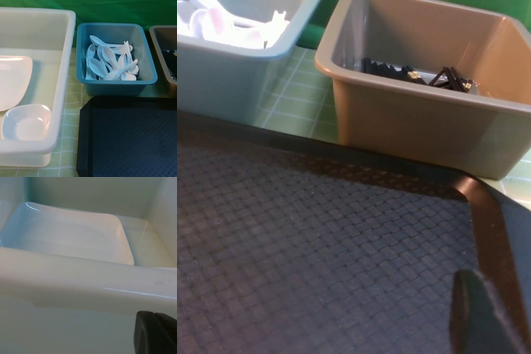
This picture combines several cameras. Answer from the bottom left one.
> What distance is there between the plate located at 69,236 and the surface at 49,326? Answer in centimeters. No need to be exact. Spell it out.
thirty-one centimetres
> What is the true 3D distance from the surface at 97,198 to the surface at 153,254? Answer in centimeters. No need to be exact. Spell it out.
twenty centimetres
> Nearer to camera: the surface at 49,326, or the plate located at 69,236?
the surface at 49,326
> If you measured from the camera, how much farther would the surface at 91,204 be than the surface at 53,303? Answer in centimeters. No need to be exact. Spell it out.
forty-three centimetres
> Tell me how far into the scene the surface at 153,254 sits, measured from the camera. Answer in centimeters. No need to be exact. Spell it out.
forty-six centimetres
